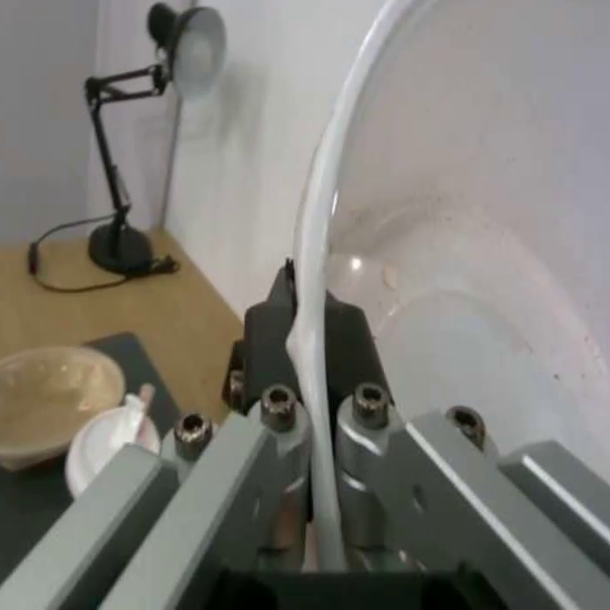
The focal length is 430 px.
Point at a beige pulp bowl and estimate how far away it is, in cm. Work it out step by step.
Location: (17, 414)
Endpoints: (15, 354), (57, 454)
Span in pixels = sqrt((57 - 15)^2 + (454 - 354)^2) = 108 px
True span ≈ 14.9 cm
Depth = focal length * true span / span in pixels = 430 * 14.9 / 108 = 59.3 cm
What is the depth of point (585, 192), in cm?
17.9
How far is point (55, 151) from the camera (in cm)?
127.4
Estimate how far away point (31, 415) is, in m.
0.591
